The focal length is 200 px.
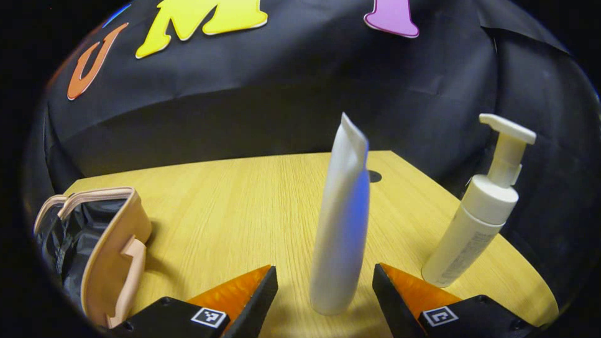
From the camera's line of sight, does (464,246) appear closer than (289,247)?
Yes

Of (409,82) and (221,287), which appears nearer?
(221,287)

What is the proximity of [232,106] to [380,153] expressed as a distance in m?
0.36

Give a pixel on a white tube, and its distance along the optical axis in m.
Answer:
[339,227], 0.091 m

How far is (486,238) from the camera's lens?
0.290 ft

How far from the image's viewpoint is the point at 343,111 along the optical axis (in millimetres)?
408

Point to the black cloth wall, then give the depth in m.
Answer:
(280,84), 0.369 m

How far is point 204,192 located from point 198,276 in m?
0.19

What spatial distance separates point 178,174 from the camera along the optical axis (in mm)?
383

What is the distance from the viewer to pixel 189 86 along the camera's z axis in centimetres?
34.1

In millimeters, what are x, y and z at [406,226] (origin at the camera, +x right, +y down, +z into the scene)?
(146, 90, 234)

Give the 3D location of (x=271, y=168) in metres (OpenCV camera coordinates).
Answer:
(-0.061, -0.003, 0.403)

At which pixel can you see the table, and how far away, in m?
(230,209), 0.281 m

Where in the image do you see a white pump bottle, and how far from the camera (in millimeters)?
[480, 209], 90 millimeters

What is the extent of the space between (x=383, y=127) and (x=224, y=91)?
0.37 m

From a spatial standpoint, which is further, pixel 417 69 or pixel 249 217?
pixel 417 69

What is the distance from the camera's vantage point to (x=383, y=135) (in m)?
0.44

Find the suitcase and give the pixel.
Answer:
(113, 252)

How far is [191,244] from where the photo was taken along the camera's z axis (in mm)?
209

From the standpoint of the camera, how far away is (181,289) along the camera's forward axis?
14.2 centimetres

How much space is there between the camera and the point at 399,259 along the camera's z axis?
18.3 centimetres

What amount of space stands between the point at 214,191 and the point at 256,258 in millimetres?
179
